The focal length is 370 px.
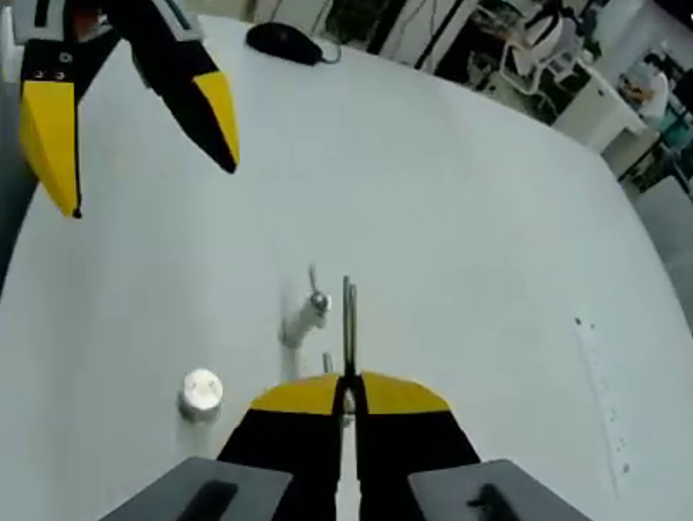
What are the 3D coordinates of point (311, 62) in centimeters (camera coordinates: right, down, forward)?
(-4.9, -27.2, 45.4)

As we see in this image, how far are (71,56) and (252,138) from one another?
9.96 inches

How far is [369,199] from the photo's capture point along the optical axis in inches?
14.18

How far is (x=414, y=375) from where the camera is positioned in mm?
277

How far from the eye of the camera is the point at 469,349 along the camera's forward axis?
1.023 ft

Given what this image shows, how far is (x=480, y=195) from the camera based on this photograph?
0.449 m

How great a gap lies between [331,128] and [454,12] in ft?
5.653

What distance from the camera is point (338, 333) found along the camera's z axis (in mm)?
271

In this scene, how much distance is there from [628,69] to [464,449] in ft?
18.884

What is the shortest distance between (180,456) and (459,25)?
7.551 ft

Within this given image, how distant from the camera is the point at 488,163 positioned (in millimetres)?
507

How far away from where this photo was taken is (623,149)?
287.2cm

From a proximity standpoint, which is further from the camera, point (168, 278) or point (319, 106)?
point (319, 106)

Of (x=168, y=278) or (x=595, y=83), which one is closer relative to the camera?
(x=168, y=278)

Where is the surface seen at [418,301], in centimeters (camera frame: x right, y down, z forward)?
(6.3, 3.6, 31.8)

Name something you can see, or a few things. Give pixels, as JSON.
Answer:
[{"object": "thin silver cotter pin", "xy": [349, 313]}]

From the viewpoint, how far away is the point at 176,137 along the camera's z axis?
302 millimetres

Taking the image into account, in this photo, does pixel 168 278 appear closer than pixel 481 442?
Yes
